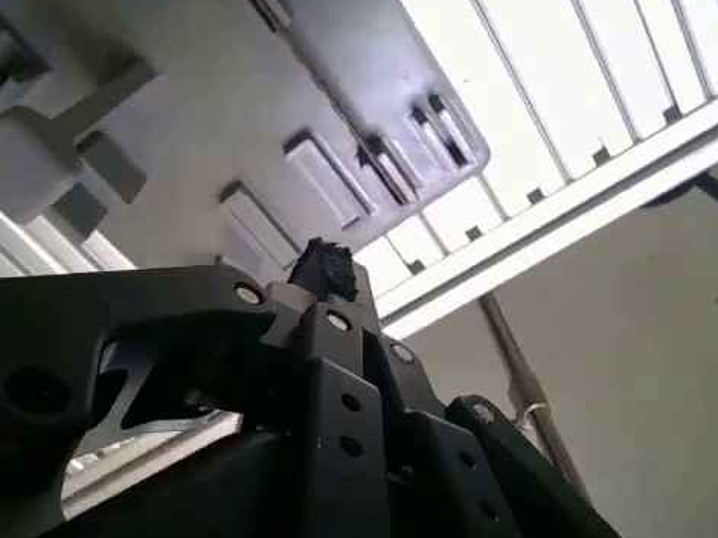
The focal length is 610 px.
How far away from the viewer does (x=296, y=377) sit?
9.8cm

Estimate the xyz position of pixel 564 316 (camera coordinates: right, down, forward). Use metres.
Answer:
(0.451, 0.105, 1.355)

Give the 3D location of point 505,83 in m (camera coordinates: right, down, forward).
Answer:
(0.075, -0.096, 0.323)

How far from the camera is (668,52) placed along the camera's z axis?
12.64 inches

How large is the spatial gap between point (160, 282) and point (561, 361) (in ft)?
4.690

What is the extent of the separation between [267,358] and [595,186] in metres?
0.296

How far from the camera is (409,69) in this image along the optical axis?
30.9 cm

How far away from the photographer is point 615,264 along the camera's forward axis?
129.9 centimetres

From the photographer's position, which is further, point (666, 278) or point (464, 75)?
point (666, 278)

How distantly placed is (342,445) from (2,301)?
0.049 metres

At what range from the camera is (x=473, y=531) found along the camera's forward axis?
7.4 centimetres

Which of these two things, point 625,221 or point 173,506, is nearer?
point 173,506

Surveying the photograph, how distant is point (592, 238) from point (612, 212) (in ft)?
3.161

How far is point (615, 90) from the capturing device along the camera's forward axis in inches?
12.95

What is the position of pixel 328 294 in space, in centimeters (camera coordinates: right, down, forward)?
(-0.7, 0.6, 13.7)

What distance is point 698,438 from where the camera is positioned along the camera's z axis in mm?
1571

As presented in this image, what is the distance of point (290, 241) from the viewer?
1.140 ft

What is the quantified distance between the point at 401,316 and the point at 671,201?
1041mm

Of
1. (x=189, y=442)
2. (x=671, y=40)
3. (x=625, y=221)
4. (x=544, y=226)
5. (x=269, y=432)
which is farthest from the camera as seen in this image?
(x=625, y=221)

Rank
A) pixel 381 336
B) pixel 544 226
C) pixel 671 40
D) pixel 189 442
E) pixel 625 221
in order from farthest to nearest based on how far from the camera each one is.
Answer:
pixel 625 221 > pixel 189 442 > pixel 544 226 > pixel 671 40 > pixel 381 336

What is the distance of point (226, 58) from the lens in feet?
0.988

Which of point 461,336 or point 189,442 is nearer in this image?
point 189,442

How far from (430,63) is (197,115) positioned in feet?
0.399
